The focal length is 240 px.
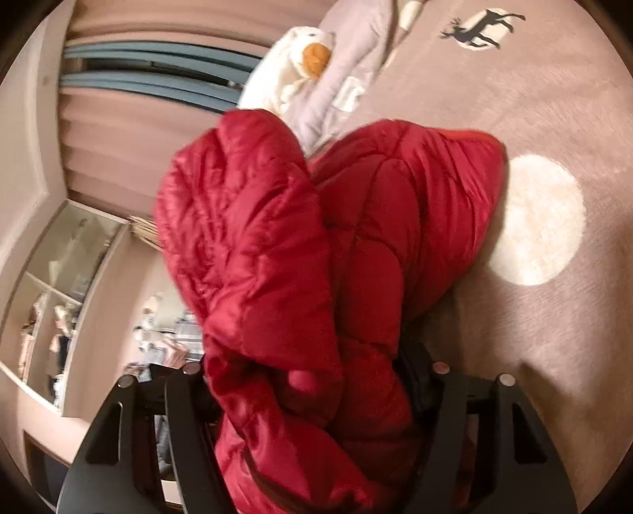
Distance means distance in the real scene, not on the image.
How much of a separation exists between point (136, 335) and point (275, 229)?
6.250ft

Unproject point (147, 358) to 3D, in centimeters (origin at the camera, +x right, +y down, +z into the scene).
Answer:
(-92.3, 54.9, 101.0)

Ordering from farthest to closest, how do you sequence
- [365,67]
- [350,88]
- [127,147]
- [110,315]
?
[110,315]
[127,147]
[350,88]
[365,67]

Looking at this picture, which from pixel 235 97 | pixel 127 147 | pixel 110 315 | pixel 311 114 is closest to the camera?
pixel 311 114

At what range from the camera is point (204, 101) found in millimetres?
1027

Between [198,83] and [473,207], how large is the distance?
1446 millimetres

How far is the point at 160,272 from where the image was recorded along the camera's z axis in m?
1.725

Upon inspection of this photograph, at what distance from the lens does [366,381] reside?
7.0cm

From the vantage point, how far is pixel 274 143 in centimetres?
8.1

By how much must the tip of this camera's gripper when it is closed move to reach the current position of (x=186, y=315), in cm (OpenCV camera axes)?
(-77.8, 30.6, 115.4)

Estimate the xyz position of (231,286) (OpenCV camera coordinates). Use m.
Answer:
(-0.025, 0.008, 0.069)

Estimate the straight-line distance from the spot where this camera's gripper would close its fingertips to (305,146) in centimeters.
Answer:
41.8

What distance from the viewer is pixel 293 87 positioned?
52.0 cm

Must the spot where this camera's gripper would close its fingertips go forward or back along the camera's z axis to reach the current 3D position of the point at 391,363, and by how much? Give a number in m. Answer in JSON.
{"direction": "back", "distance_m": 0.050}

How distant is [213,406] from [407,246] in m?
0.094

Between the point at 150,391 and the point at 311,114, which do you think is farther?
the point at 311,114

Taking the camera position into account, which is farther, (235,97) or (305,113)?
(235,97)

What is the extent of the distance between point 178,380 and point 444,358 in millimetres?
125

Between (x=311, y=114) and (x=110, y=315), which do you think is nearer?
(x=311, y=114)

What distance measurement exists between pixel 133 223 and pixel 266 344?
2.093 meters

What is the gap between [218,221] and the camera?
0.083 m

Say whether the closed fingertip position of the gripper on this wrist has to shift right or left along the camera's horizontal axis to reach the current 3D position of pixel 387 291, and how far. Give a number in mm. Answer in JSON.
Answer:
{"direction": "right", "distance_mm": 24}

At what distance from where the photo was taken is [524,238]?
0.274 feet

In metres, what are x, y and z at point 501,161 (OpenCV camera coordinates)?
(0.100, -0.052, 0.095)

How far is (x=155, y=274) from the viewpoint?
1.694m

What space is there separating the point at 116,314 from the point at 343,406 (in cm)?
203.5

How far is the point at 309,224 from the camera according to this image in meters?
0.074
